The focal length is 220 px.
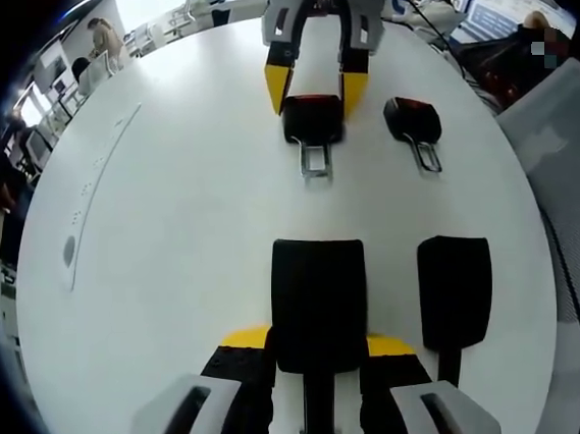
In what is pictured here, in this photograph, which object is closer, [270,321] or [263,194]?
[270,321]

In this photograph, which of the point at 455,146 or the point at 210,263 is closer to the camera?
the point at 210,263

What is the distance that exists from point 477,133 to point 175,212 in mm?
340

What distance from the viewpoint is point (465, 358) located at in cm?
9.4

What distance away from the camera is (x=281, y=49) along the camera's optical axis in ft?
0.468

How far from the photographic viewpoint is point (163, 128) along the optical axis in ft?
0.687

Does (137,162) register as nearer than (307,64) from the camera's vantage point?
Yes

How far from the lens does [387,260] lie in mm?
132

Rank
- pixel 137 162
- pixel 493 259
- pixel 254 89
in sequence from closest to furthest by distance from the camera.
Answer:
1. pixel 493 259
2. pixel 137 162
3. pixel 254 89

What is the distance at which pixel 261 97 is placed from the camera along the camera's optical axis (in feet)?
0.692

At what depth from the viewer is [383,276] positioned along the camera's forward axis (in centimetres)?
12.8

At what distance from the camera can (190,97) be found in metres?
0.231

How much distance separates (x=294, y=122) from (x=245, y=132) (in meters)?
0.049

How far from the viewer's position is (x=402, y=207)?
0.481 ft

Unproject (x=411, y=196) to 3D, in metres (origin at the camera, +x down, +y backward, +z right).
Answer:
(-0.018, -0.150, 0.094)

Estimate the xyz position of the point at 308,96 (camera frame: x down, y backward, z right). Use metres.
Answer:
(-0.108, -0.171, 0.014)

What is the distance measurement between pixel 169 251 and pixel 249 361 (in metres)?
0.113

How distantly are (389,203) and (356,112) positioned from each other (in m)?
0.104

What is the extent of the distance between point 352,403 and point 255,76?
33.9 cm

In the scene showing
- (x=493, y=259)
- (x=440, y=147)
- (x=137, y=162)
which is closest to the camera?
(x=493, y=259)

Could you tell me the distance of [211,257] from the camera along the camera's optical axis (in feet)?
0.470

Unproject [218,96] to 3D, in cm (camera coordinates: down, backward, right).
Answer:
(-14.5, -22.2, -8.9)

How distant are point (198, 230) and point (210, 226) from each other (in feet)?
0.035
